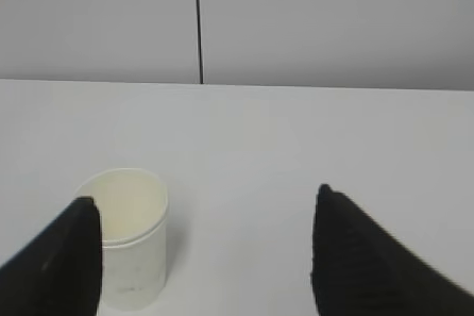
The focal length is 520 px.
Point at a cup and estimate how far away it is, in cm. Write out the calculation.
Location: (130, 197)
Opposite edges: (117, 169), (148, 304)
Size in pixels = √((148 − 117)² + (304 − 169)²) = 139 px
Actual size ≈ 10.6 cm
Distance from the camera = focal length × actual size ÷ size in pixels = 520 × 10.6 ÷ 139 = 39.7 cm
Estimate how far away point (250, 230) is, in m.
0.468
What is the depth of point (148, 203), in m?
0.408
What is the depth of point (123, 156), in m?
0.557
